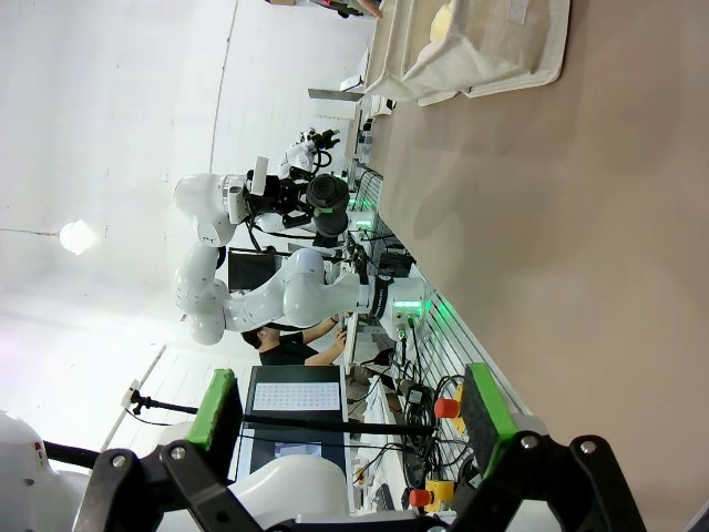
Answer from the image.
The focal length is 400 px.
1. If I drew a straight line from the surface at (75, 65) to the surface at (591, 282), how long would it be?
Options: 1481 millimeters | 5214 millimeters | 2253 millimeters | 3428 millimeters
5214 millimeters
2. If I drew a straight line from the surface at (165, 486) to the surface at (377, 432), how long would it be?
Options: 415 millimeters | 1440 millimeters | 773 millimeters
773 millimeters
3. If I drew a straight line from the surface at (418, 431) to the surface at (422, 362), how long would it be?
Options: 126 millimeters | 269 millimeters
269 millimeters
